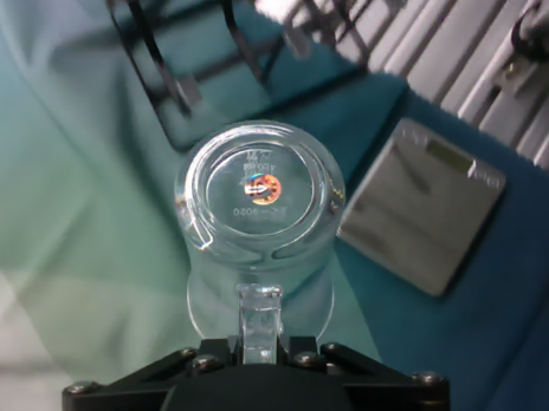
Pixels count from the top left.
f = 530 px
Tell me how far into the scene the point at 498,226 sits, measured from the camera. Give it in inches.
18.7 in
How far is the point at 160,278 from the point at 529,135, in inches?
14.0 in
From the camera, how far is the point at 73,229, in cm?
45.8 cm
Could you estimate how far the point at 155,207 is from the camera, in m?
0.459 m
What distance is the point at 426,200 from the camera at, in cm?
46.5 cm
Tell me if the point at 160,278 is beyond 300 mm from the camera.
Yes
